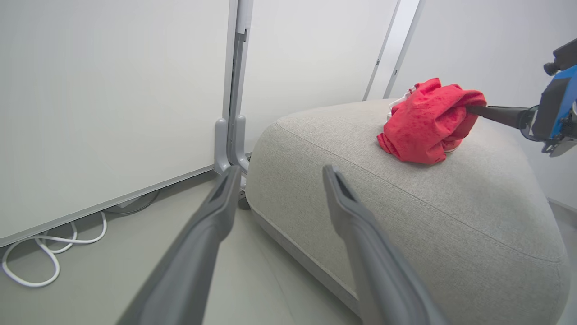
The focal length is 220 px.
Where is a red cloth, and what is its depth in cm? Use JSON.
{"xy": [427, 127], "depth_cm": 31.4}
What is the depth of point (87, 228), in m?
0.531
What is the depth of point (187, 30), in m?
0.497
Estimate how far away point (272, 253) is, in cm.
57.6
